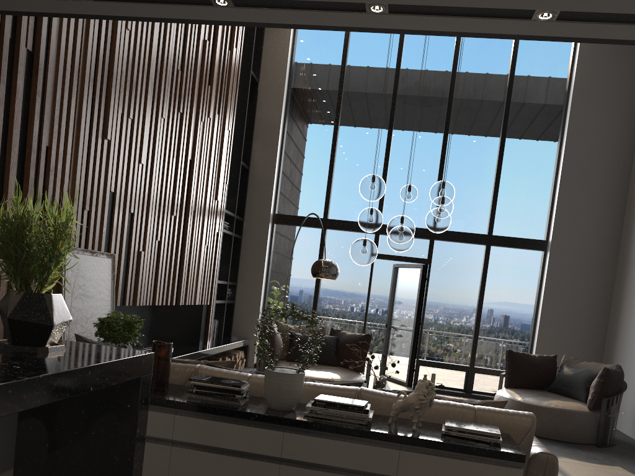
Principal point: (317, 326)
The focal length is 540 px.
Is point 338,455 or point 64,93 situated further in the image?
point 64,93

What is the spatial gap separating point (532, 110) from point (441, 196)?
4899 mm

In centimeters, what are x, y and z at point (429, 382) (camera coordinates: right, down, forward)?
(57, 28, 276)

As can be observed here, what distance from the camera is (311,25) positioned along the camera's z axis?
2.70 metres

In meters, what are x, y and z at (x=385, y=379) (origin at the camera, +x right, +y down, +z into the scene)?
(0.62, 0.49, 4.97)

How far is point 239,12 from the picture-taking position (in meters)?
2.65

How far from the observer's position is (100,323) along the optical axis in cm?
301

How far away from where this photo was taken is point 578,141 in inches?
312

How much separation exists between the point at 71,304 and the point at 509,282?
6.51 meters

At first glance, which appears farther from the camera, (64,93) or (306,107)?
(306,107)

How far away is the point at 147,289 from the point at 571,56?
712 centimetres

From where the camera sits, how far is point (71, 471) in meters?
1.25

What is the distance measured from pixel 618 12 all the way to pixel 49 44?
332 cm

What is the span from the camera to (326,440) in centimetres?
267

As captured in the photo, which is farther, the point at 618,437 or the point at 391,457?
the point at 618,437

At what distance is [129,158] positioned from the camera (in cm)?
471

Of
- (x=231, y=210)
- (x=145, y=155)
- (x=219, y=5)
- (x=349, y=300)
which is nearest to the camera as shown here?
(x=219, y=5)

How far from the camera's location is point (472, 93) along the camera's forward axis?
8361 mm

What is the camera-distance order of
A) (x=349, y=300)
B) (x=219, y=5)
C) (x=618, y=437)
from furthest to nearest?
(x=349, y=300) > (x=618, y=437) > (x=219, y=5)

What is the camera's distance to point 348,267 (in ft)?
28.7

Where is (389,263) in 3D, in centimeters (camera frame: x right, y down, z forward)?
(341, -298, 2581)

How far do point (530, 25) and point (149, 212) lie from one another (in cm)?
373

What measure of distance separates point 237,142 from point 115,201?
4.03 m
